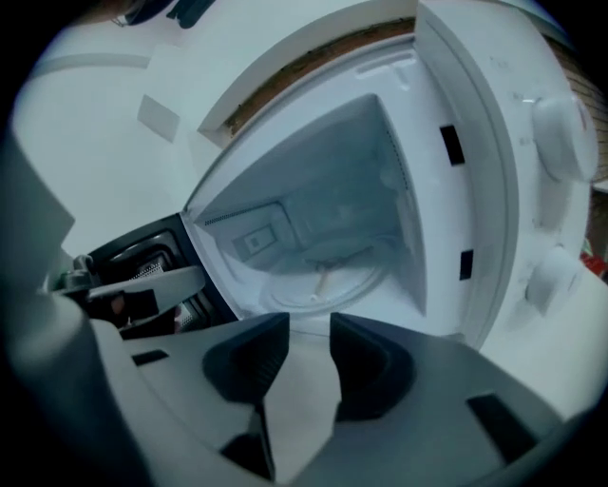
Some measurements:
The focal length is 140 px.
Query: From the camera, how far is point (264, 304) (mm)?
Result: Approximately 231mm.
Query: What's the spatial distance between point (365, 237) and point (224, 227) (mm)?
Result: Approximately 320mm.
Query: Work out how far point (240, 187) is from point (180, 282). Give it in mm.
Result: Approximately 128mm.
Query: How distant is point (281, 249) from point (264, 304) (mm)?
Result: Approximately 195mm.
Query: In terms of distance from the camera, by what margin does point (180, 282) exceed point (359, 125) (mm)?
Result: Approximately 28mm.
Query: Which is nearer to the camera, would you say: point (281, 249) or point (365, 237)?
Result: Point (365, 237).
Query: Give the depth of point (224, 227) relative to the camera. Give it in mm.
Result: Approximately 258mm.
